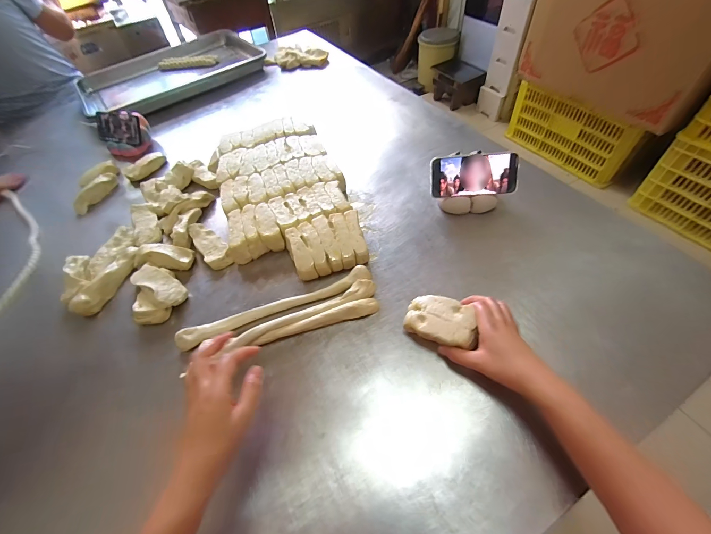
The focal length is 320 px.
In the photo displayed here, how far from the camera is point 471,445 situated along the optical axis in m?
0.386

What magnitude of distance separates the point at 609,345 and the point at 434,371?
0.254m

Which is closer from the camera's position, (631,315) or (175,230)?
(631,315)

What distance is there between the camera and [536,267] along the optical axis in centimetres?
52.5

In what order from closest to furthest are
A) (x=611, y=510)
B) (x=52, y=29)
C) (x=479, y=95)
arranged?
(x=611, y=510), (x=52, y=29), (x=479, y=95)

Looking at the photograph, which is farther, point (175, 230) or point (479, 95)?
point (479, 95)

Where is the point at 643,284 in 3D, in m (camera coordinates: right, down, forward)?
(0.451, 0.028, 0.493)

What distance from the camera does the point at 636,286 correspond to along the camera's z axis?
492mm

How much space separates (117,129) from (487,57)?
2.030 m

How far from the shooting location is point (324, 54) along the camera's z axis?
43.29 inches

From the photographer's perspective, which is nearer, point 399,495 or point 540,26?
point 399,495

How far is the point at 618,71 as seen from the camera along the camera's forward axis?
1288mm

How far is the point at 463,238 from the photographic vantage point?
574mm

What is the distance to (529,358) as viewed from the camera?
37.8cm

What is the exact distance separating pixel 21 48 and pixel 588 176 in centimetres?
236.6

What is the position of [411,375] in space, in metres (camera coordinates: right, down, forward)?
(0.078, 0.152, 0.441)

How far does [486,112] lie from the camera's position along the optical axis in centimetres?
203.0

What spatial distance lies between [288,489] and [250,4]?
5.851 feet

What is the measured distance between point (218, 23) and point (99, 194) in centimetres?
109.4

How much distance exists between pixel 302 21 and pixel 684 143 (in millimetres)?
2239

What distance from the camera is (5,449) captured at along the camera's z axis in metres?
0.614

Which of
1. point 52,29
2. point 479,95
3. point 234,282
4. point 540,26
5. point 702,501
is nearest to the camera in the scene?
point 234,282

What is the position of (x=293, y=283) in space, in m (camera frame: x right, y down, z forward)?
(-0.108, 0.029, 0.549)
